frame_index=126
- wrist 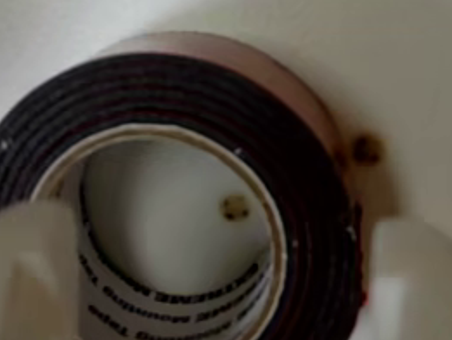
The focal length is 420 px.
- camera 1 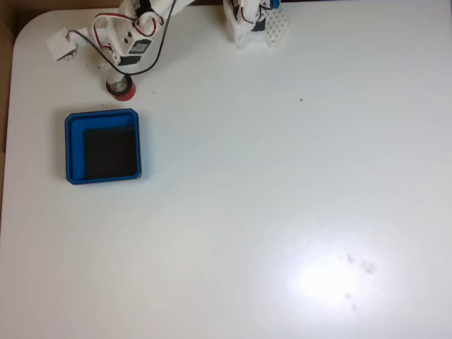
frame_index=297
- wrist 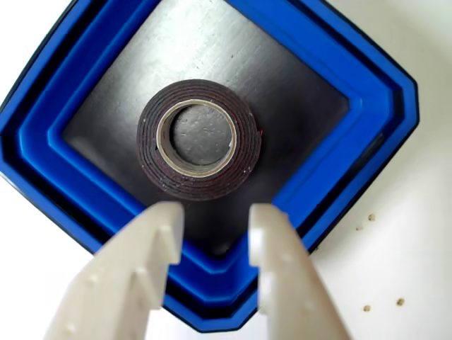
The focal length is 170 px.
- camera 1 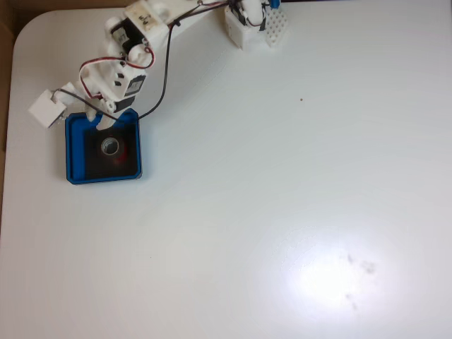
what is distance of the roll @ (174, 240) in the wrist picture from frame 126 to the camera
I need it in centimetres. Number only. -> 12.7
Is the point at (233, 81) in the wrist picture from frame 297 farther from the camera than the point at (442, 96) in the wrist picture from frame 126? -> yes
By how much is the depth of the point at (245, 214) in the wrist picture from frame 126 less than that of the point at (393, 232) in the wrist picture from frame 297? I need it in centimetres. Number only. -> 2.0
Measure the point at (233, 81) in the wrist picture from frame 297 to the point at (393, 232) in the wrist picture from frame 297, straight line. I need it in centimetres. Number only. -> 17.9
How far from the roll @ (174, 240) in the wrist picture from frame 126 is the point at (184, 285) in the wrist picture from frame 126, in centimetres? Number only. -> 1.3
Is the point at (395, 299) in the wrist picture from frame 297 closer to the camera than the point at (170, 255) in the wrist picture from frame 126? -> no
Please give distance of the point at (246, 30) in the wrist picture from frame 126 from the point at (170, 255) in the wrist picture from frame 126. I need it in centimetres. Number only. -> 6.7
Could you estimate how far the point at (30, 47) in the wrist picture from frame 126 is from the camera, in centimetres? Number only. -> 13.1
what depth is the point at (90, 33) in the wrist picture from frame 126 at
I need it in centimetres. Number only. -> 12.6
